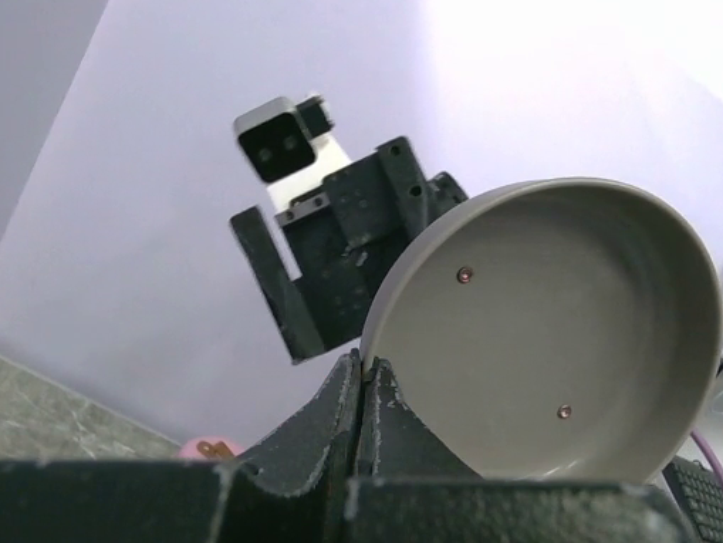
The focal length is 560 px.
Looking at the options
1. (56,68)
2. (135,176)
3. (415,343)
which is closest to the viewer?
(415,343)

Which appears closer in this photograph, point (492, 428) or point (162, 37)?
point (492, 428)

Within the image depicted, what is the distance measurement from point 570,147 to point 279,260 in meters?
0.621

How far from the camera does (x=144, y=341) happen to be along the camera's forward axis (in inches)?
33.85

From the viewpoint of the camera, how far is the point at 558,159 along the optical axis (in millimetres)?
809

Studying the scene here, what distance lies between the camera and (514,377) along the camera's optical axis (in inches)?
6.68

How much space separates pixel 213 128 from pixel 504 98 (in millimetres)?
411

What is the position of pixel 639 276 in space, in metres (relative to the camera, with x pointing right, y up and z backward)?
(0.087, -0.001, -0.169)

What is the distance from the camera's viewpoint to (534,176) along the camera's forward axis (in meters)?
0.814

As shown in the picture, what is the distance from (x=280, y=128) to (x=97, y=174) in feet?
1.856

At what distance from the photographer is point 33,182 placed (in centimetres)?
80.9

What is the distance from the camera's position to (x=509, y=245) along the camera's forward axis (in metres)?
0.159

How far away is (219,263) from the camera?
835 millimetres

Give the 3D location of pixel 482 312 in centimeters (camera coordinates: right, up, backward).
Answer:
(3.6, -1.2, -16.3)

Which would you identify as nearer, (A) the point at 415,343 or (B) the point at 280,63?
(A) the point at 415,343

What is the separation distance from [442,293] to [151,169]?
0.736 meters

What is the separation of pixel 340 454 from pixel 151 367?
33.70 inches

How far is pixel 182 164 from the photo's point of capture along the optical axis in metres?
0.805

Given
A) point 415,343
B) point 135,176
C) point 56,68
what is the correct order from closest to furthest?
point 415,343 → point 56,68 → point 135,176

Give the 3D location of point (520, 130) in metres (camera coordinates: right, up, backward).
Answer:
(0.230, 0.203, -0.800)

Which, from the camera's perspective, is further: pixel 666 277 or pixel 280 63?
pixel 280 63

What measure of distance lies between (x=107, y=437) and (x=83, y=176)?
1.201ft

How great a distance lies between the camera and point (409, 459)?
0.079 meters
